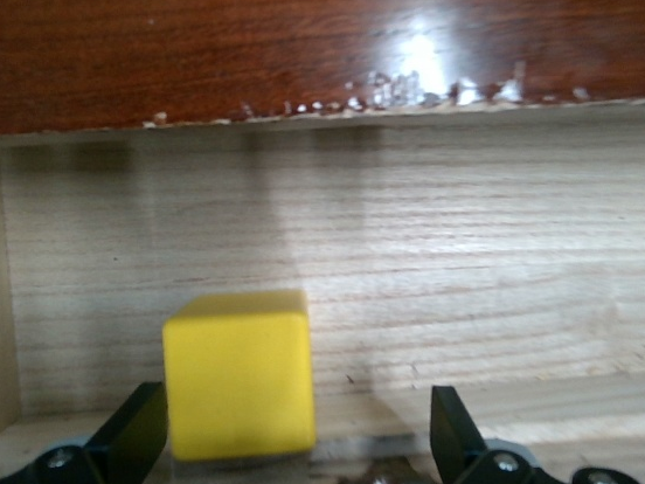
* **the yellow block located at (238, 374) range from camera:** 15.3 cm.
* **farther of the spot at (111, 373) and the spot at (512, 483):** The spot at (111, 373).
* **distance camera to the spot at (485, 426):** 17.6 cm.
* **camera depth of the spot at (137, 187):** 19.6 cm.
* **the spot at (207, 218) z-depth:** 19.7 cm.
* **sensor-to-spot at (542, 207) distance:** 20.4 cm.
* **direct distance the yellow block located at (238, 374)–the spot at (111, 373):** 8.1 cm.
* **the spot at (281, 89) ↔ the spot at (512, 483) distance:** 10.6 cm.
